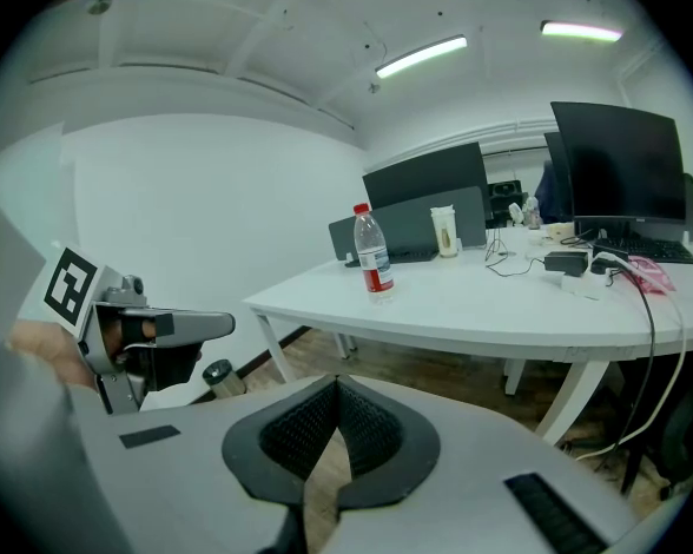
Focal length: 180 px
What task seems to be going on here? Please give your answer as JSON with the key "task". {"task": "using hand-held grippers near an office desk, possibly to pick up something on it"}
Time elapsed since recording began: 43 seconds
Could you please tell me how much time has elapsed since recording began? 43 seconds
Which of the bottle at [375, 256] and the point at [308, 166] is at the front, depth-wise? bottle at [375, 256]
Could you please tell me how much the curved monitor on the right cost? I'm sorry, but I can't tell the monitor's price from a photo.
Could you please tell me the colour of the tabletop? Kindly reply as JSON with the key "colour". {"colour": "white"}
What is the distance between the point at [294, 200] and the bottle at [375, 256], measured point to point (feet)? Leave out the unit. 6.1
